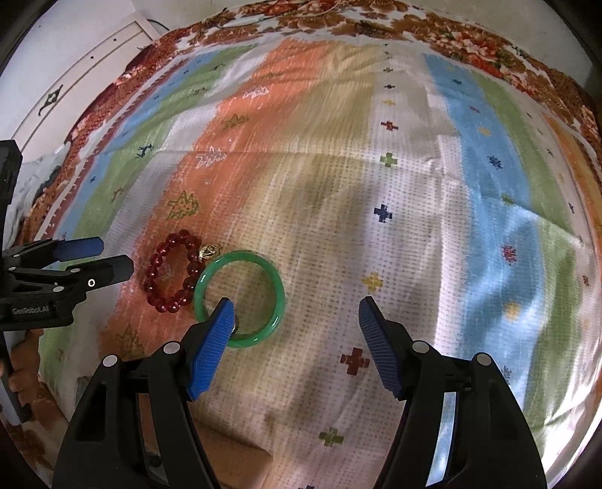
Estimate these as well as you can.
Which has the larger distance to the camera, the point at 429,357 or the point at 411,190? Answer in a sentence.
It would be the point at 411,190.
nearer the camera? the point at 197,374 or the point at 293,174
Tell me briefly.
the point at 197,374
Which one is deeper in the image, the point at 272,328 or the point at 442,120? Tell me briefly.
The point at 442,120, I'd say.
Can you tell how far the point at 189,288 is from the camera (mm)? No need to be exact. Tell me briefly.
Estimated at 171 mm.
How far do you reckon the point at 197,374 is from the point at 429,357 (mm)? No need to be exact. Tell me briefly.
Around 84 mm.
From the point at 411,190, how far is the point at 442,120 (mm)? No need to be exact. Tell me briefly.
131 mm
